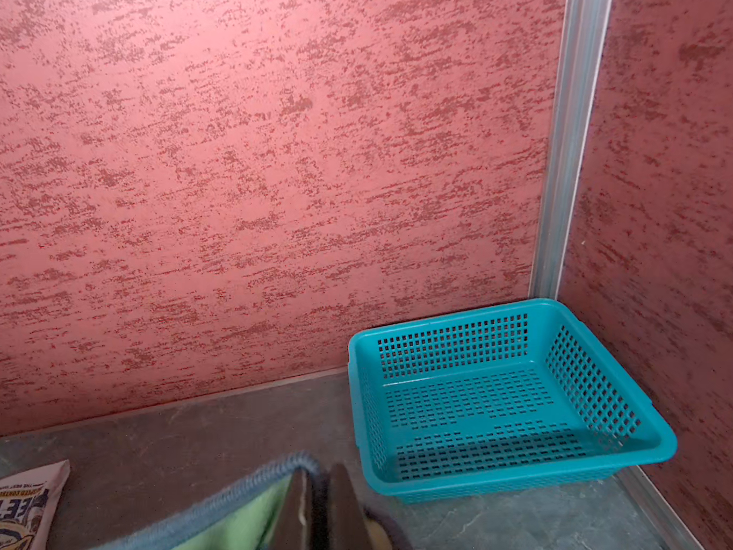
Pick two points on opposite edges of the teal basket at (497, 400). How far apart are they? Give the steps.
Actual size ~ 36.1 cm
Opposite edges: (353, 416), (634, 380)
Apparent size = sqrt((634 - 353)**2 + (416 - 380)**2) = 283 px
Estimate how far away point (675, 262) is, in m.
0.405
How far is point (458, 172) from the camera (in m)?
0.544
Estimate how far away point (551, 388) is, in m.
0.583
